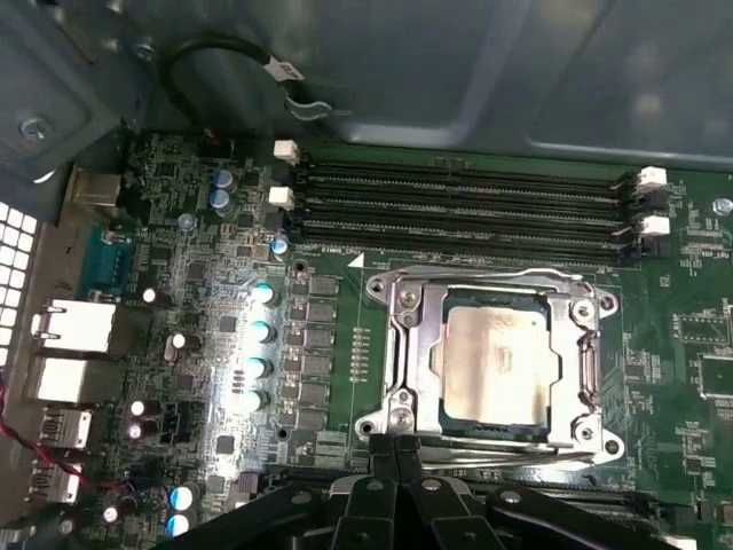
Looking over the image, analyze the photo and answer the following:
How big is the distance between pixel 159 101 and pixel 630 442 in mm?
223

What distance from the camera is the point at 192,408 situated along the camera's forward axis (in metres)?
0.17

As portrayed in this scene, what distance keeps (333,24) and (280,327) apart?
0.358 ft

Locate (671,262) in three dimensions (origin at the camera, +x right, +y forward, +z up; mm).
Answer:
(129, 189, 7)

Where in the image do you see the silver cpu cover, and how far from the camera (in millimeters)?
(415, 344), 175 millimeters

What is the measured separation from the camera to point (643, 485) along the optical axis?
17.1 centimetres

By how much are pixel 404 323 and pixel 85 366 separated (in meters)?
0.11

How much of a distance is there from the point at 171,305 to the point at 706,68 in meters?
0.20

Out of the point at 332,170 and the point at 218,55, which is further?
the point at 332,170

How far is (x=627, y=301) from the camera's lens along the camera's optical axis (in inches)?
7.29

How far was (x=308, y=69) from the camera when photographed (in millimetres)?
161

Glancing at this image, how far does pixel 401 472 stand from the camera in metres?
0.13

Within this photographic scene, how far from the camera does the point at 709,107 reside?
0.523 ft

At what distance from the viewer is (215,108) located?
179mm

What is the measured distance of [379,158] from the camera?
197 mm

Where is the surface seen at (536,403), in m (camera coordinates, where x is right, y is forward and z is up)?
(0.065, 0.169, -0.046)

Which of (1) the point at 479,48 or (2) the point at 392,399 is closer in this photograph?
(1) the point at 479,48

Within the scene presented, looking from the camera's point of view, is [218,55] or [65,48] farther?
[218,55]
